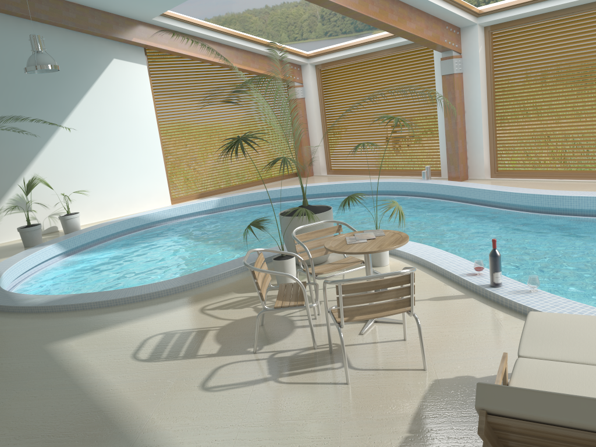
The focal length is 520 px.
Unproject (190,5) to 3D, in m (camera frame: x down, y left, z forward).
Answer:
(-7.85, 3.89, 18.60)

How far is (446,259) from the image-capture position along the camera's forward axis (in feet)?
18.3

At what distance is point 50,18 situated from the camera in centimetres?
1010

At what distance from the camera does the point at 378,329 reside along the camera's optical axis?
426 centimetres

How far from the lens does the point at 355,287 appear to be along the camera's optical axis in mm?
3428

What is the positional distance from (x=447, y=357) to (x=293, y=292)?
1.34 meters

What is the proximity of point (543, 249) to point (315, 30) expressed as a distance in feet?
47.2

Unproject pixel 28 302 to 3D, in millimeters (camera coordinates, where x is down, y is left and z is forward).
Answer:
(904, 3091, 5914)

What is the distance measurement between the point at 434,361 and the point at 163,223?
8.96m

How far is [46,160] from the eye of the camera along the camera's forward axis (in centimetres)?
1057

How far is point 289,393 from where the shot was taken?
3448 millimetres

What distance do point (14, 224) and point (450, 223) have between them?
8.37 meters

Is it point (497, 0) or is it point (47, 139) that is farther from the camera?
point (497, 0)

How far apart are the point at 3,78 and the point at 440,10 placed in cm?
839

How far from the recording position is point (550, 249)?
6549 mm

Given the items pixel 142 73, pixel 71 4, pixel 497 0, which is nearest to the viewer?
pixel 71 4

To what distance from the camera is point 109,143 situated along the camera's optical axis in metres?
11.4

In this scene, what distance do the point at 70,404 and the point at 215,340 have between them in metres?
1.22

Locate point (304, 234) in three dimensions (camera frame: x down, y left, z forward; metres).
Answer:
(0.11, -0.06, 5.00)

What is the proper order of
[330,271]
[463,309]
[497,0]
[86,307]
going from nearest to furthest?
[463,309], [330,271], [86,307], [497,0]

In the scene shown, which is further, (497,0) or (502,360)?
(497,0)

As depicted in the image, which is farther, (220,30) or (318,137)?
(318,137)

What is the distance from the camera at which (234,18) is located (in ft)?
61.2
